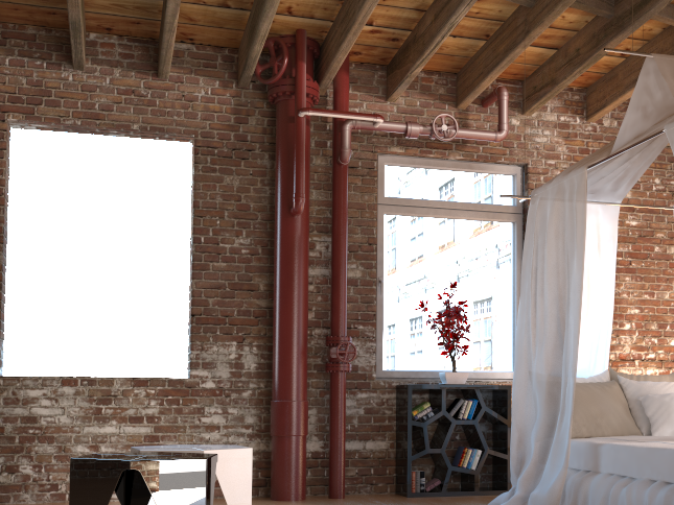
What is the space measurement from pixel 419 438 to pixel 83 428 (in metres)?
2.45

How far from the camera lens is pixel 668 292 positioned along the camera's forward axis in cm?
780

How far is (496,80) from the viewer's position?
25.3 feet

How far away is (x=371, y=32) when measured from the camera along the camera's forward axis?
6913 millimetres

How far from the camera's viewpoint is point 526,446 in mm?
5884

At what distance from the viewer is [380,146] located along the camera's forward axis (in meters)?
7.38

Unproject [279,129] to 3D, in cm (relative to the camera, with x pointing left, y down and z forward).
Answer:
(42, -89, 695)

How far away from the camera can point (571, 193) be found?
5589mm

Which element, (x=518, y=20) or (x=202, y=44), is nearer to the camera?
(x=518, y=20)

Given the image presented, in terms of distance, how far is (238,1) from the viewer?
6.48 meters

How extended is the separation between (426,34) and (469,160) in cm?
140

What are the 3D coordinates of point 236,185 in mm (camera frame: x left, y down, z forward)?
(751, -496, 7064)

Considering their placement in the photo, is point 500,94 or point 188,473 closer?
point 188,473

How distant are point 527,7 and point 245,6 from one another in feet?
6.28

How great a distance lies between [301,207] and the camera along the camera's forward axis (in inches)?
263

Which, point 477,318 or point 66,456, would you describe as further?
point 477,318

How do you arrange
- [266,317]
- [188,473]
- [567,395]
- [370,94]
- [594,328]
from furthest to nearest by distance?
[370,94] > [266,317] > [594,328] > [567,395] > [188,473]

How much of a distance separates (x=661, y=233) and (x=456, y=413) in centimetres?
252

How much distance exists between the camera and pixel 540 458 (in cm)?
560

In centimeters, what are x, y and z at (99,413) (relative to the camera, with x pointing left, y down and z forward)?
(168, 115, 657)

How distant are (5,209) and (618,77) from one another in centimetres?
474

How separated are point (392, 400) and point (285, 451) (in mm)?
1010

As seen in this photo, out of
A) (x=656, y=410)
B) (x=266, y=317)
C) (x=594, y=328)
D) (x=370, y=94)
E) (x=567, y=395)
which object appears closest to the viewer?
(x=567, y=395)
